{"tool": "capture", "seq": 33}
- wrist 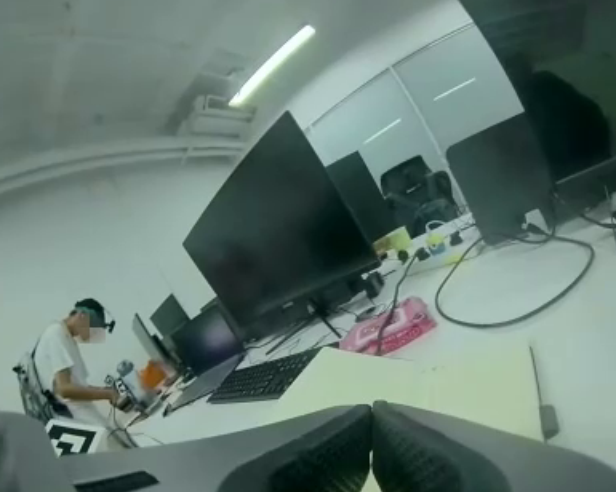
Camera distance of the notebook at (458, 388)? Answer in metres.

0.17 m.

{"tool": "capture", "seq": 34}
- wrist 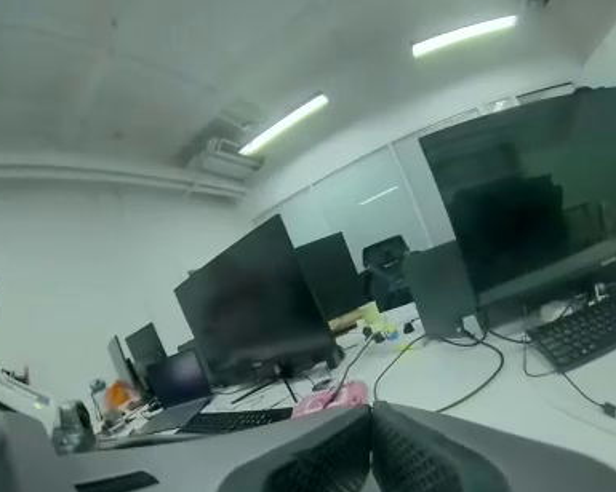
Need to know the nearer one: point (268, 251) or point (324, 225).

Point (268, 251).

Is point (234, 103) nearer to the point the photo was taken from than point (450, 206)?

No.

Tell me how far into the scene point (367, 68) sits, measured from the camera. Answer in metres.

3.26 m.

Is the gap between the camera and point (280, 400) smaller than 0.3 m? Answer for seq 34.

No.

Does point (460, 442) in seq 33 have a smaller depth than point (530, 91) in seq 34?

Yes.

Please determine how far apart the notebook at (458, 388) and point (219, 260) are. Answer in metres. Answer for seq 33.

0.75 m.

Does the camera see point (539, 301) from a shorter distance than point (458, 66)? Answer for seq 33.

Yes.

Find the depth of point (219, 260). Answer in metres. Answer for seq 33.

0.79 m.

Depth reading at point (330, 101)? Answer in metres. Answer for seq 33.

3.20 m.

